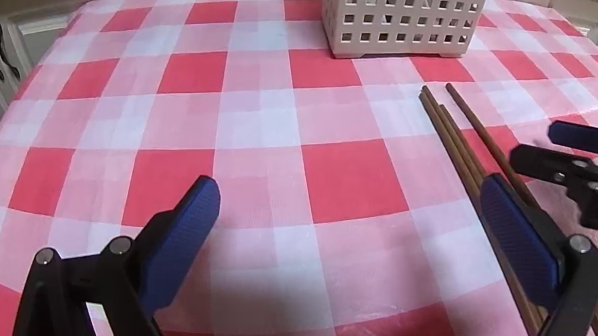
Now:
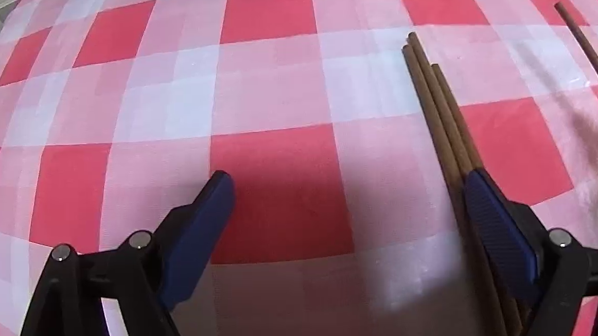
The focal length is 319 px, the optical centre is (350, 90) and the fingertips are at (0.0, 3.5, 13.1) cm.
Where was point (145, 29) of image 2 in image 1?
[225, 72]
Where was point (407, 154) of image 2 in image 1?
[431, 156]
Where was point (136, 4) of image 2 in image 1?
[208, 52]
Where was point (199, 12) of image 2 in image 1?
[269, 65]
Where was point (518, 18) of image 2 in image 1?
[493, 77]
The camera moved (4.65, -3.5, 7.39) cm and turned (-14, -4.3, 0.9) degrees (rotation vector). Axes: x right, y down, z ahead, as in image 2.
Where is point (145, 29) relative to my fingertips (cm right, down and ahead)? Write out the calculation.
In image 1: (225, 72)
Lens distortion: too large to triangulate
Depth ≈ 17.3 cm
Right of the camera ≈ -13.3 cm
Down from the camera ≈ -3.9 cm
From the fingertips = (right, down, depth) - fingertips = (-13.3, -3.9, 17.3) - (0.0, 3.5, 13.1) = (-13.3, -7.4, 4.2) cm
If I closed now, would that point be between the fingertips? no
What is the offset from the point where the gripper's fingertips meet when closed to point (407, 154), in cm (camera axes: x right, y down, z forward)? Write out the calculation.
In image 1: (431, 156)
Lens distortion: small
Corrected for the turn = (431, 156) rotated by (14, 4.3, -0.9) degrees = (456, 76)
Shift in y = 76 - 154 = -78 px
Pixels from centre = 76 - 90 = -14 px
Depth = (focal length · move down - pixels from centre · move ahead) / shift = (319 · (-3.5) - (-14) · 7.39) / (-78) = (-1116.5 - (-103.46)) / (-78) = -1013.04 / (-78) = 13.0 cm
Right of the camera = (x - centre x) · depth / focal length = (407 - 350) · 13.0 / 319 = 2.3 cm
Down from the camera = (y - centre y) · depth / focal length = (154 - 90) · 13.0 / 319 = 2.6 cm
From the fingertips = (right, down, depth) - fingertips = (2.3, 2.6, 13.0) - (0.0, 3.5, 13.1) = (2.3, -0.9, -0.1) cm
If I closed now, would that point be between the fingertips? maybe
